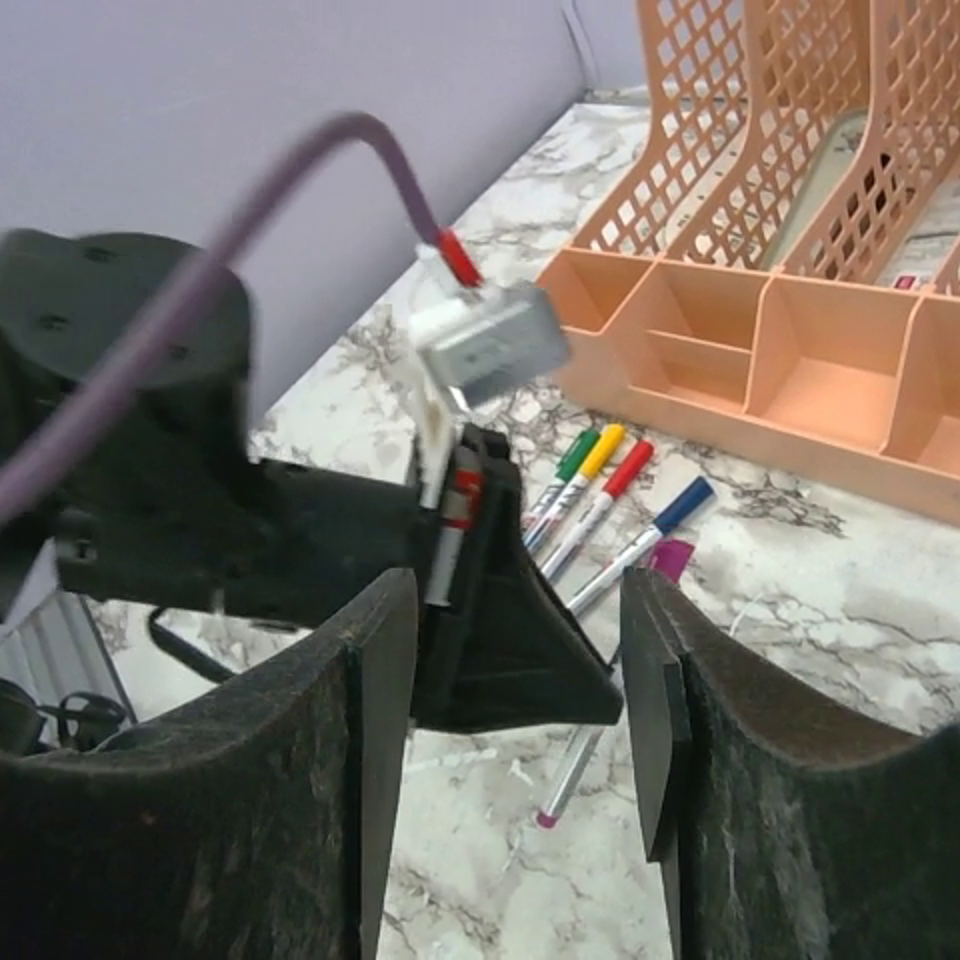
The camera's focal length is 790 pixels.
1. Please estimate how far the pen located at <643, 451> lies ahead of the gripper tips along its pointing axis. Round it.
Approximately 25 cm.
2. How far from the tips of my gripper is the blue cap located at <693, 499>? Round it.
About 32 cm.
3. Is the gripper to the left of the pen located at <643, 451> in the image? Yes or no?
yes
